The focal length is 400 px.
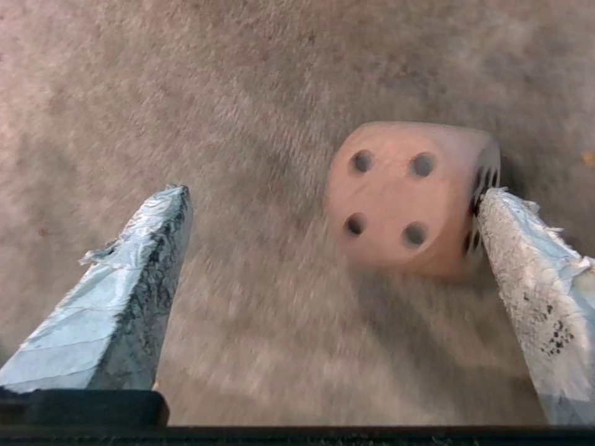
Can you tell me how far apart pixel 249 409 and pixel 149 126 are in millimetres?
182

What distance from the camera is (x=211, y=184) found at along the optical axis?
23.2cm

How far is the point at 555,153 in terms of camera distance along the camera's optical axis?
0.488 ft

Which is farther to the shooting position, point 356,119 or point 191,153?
point 191,153

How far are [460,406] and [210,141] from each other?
0.18m

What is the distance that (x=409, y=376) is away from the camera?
0.18 metres

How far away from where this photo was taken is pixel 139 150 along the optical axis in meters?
0.26

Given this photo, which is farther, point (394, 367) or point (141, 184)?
point (141, 184)

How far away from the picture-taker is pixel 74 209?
0.981ft

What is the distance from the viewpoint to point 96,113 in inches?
10.94

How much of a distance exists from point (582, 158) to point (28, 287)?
39.4 centimetres

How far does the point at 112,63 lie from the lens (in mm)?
266

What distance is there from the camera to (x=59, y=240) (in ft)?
1.02

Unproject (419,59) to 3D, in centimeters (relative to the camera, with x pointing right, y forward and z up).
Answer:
(5.2, 17.0, 6.9)

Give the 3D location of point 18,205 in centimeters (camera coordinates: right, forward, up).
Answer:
(-23.6, 33.8, 1.5)

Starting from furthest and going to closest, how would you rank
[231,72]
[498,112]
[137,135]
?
[137,135], [231,72], [498,112]

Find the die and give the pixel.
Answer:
(409,197)

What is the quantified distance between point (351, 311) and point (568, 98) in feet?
0.41
